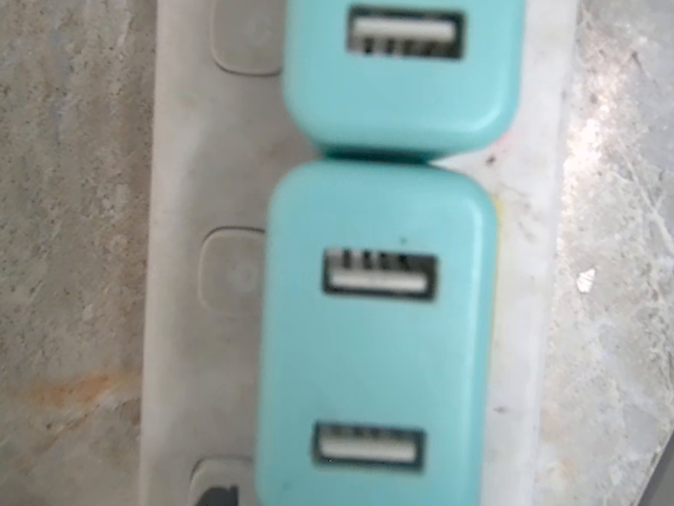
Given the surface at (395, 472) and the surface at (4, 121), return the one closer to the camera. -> The nearer one is the surface at (395, 472).
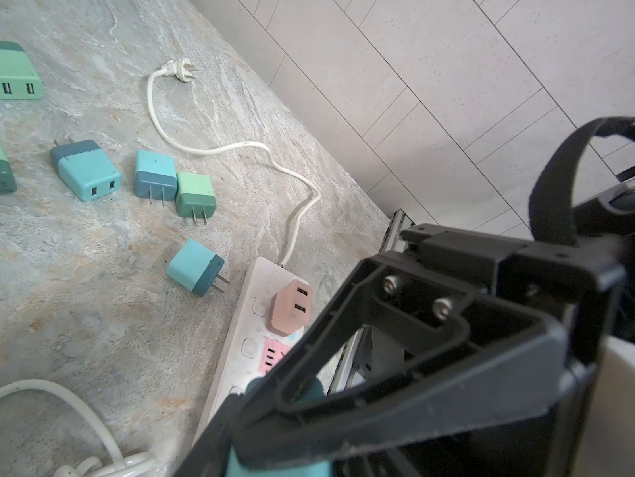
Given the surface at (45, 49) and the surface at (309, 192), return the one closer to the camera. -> The nearer one is the surface at (45, 49).
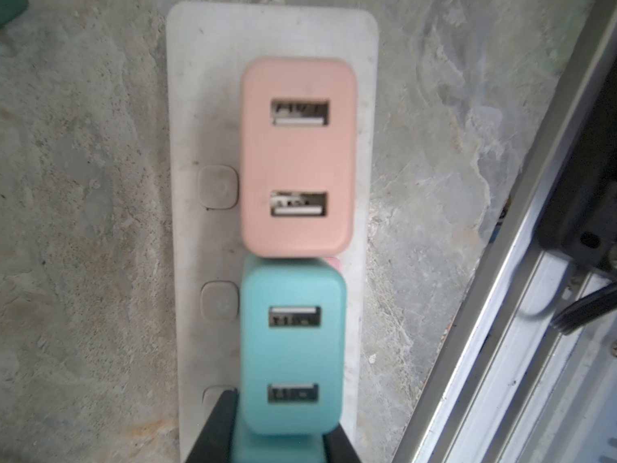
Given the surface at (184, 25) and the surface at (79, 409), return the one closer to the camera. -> The nearer one is the surface at (184, 25).
